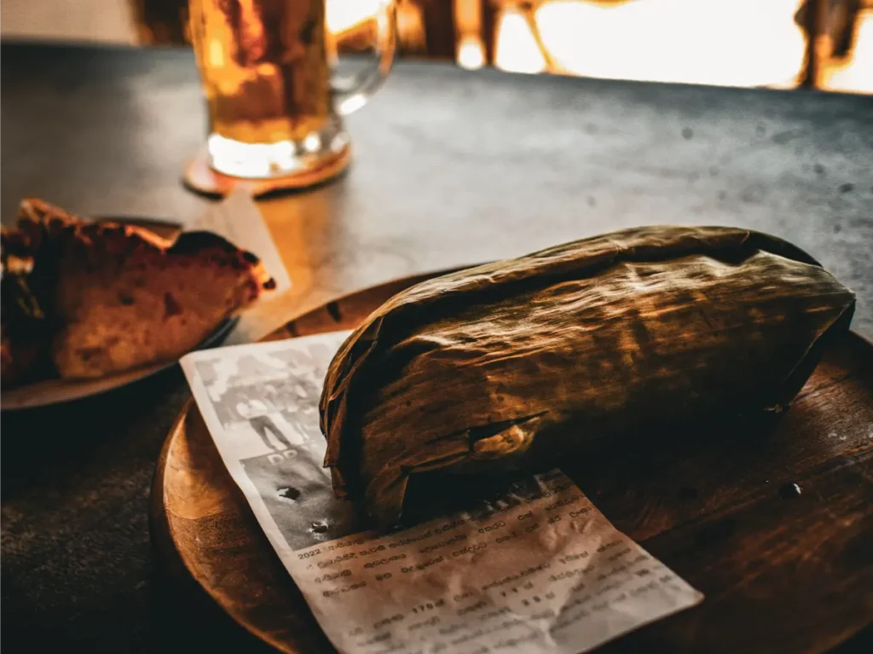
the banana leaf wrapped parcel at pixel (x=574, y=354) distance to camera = 41.7 centimeters
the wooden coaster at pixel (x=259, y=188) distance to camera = 71.0 centimeters
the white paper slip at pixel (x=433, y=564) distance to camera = 39.6 centimeters
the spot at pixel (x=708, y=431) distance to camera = 44.1 centimeters
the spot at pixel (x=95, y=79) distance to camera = 94.4 centimeters
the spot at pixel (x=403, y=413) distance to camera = 40.5 centimeters
